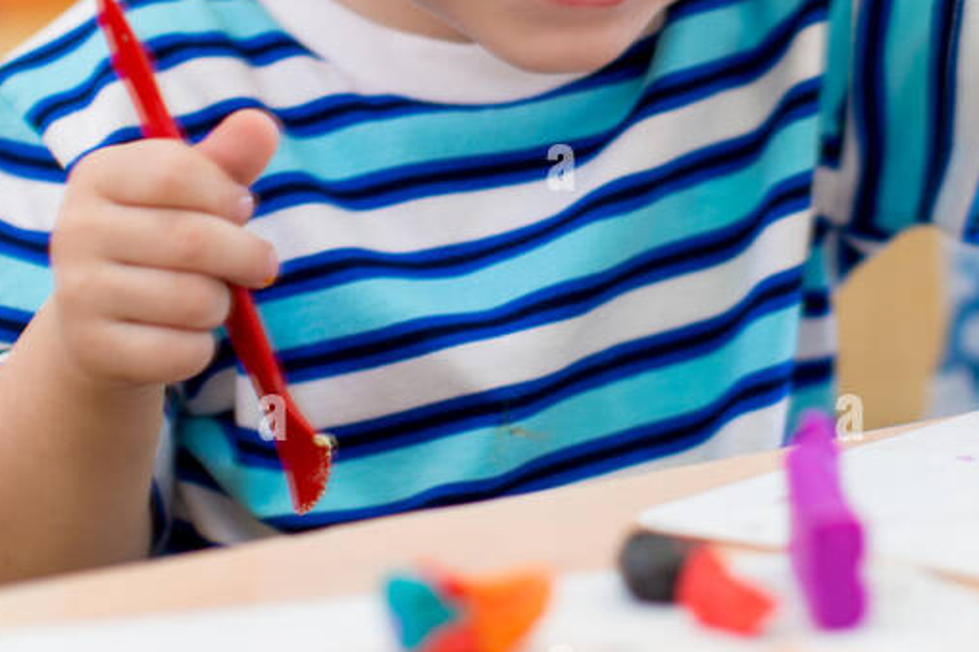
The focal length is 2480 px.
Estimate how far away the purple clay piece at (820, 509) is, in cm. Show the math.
Endpoints: (818, 412), (833, 632)
Real span ≈ 4.3 cm
Span in pixels = √((833 − 818)² + (632 − 412)²) = 221 px
Distance from the camera = focal length × real span ÷ span in pixels = 2480 × 4.3 ÷ 221 = 48.3 cm
